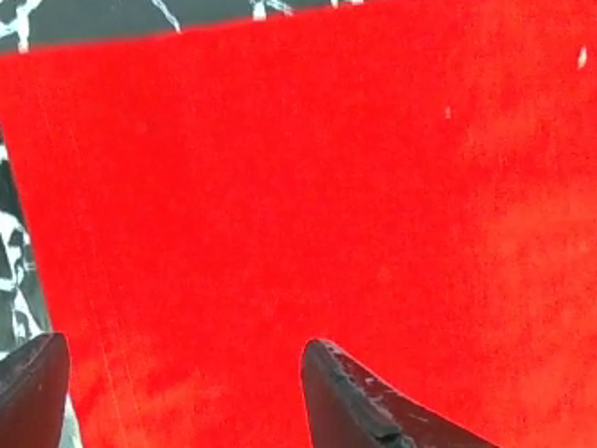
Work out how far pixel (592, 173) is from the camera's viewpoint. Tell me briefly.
The estimated depth of pixel (592, 173) from the camera is 25.0 cm.

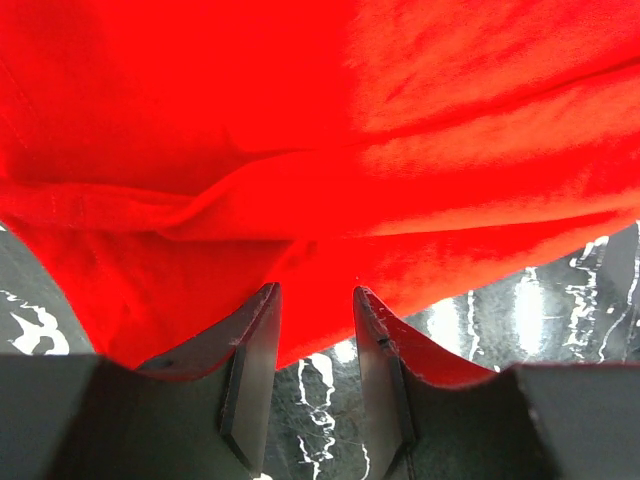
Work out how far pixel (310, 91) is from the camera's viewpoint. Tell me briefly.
The estimated depth of pixel (310, 91) from the camera is 14.5 cm.

